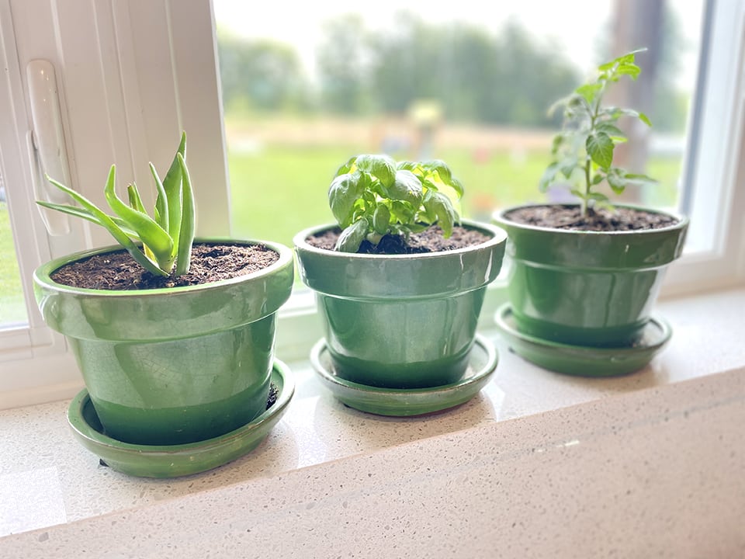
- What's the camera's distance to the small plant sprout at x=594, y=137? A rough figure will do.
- Approx. 0.60 m.
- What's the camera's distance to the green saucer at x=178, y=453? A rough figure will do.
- Approx. 0.49 m.
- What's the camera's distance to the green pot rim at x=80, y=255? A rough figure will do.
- Approx. 0.54 m.
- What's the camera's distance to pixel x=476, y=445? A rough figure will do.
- Approx. 0.57 m.
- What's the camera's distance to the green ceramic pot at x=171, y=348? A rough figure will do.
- Approx. 0.48 m.
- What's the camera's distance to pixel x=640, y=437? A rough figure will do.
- Approx. 0.65 m.
